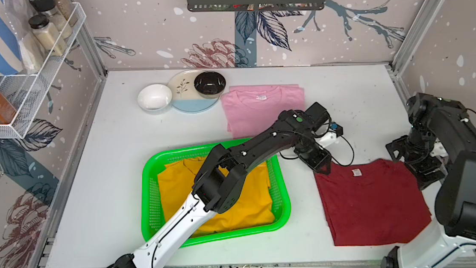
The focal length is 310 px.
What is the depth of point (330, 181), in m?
0.915
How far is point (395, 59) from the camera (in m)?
1.249
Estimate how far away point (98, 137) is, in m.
1.054
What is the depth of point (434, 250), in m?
0.556
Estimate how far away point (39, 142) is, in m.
0.902
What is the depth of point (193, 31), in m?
1.156
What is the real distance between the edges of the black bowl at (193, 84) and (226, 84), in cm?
11.9
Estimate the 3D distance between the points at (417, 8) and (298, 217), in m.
0.831
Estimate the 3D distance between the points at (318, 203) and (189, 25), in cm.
74.1
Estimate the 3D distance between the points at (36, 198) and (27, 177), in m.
0.074
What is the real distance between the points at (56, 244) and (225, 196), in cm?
53.3
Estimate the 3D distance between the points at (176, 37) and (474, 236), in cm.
101.8
